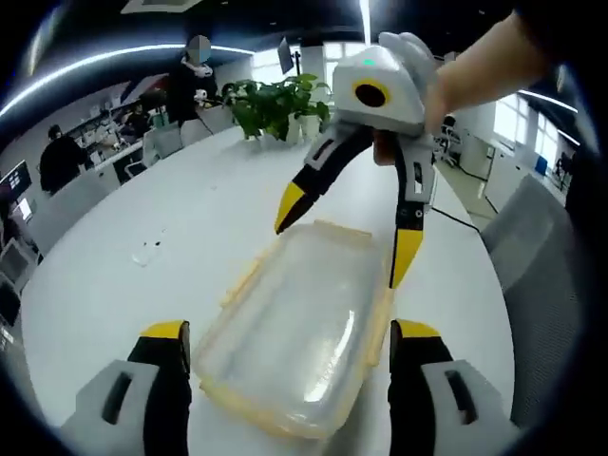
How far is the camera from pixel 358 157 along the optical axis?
573 millimetres

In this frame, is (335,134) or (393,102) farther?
(335,134)

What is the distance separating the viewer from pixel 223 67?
441.1cm

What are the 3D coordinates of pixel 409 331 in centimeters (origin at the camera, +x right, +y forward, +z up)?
(6.0, 8.7, -5.5)

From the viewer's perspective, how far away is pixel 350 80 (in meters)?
0.115

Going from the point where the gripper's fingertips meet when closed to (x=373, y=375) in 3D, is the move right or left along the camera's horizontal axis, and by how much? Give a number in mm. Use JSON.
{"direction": "right", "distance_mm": 70}

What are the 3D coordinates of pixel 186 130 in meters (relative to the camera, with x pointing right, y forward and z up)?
(-0.794, 1.136, 0.694)

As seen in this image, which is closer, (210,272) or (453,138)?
(210,272)

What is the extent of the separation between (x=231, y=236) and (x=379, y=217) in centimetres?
24.8

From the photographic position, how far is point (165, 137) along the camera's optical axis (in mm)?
1907

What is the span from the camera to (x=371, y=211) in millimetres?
341

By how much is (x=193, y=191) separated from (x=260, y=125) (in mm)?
348

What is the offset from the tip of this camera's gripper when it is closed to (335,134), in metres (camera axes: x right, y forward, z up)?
(0.039, 0.058, 0.144)

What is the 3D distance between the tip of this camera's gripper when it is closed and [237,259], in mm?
163

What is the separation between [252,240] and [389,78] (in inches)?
10.42

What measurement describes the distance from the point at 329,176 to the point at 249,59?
659.5cm

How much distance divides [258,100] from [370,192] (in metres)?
0.447

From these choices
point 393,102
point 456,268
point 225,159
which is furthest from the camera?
point 225,159

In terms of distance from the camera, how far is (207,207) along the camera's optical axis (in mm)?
380

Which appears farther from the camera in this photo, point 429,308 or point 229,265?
point 229,265

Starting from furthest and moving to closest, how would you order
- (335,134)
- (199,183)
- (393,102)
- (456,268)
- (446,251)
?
(199,183)
(446,251)
(456,268)
(335,134)
(393,102)

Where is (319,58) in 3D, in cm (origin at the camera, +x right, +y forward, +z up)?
(56.2, 401.8, 467.1)

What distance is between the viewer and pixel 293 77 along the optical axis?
0.539 m

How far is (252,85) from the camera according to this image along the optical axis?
55.9 cm

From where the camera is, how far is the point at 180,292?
221mm

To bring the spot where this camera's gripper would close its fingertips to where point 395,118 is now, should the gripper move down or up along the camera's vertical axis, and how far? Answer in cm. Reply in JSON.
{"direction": "up", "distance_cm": 13.8}

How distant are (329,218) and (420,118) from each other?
0.741ft
